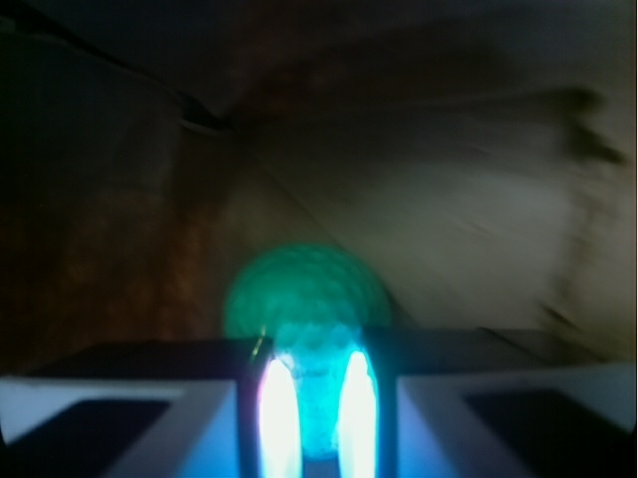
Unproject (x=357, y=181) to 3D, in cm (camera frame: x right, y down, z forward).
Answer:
(1.4, -1.6, 8.6)

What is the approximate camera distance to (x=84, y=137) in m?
0.064

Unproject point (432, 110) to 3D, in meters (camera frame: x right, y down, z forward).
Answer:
(0.031, -0.033, 0.078)

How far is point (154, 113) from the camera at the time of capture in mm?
73

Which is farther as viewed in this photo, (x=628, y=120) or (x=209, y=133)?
(x=209, y=133)

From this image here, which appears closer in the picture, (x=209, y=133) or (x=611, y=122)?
(x=611, y=122)

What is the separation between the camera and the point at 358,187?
8.6cm

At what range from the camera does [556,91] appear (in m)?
0.070

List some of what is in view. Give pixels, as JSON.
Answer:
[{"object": "blurred green ball", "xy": [304, 300]}]

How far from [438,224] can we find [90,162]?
3.09 inches

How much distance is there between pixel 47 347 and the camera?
0.217 feet

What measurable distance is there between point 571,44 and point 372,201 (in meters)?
0.060

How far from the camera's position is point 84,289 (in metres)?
0.071

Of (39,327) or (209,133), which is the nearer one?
(39,327)

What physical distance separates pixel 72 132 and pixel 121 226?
0.073ft

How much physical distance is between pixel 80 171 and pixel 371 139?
0.221 ft

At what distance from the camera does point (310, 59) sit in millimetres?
83

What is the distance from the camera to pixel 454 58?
0.253ft
